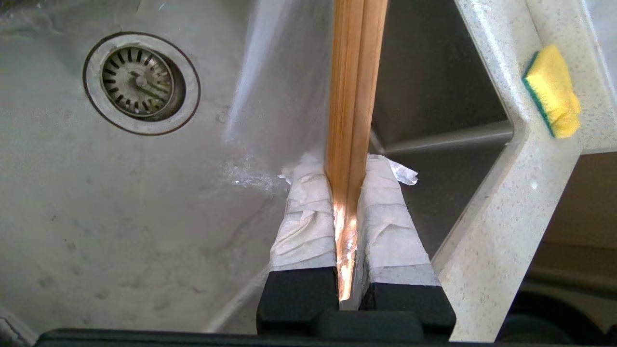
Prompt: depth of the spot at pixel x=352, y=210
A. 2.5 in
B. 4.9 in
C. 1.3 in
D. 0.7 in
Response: B.

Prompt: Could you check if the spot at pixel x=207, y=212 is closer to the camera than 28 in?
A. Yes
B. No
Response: A.

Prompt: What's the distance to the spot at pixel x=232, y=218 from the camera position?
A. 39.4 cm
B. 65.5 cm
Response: A.

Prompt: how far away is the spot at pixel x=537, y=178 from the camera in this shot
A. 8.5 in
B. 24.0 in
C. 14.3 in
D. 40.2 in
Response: C.

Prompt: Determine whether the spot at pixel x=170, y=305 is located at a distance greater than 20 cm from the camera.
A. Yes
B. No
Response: A.

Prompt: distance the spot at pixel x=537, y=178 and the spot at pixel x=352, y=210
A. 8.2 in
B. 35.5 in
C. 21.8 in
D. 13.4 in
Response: D.

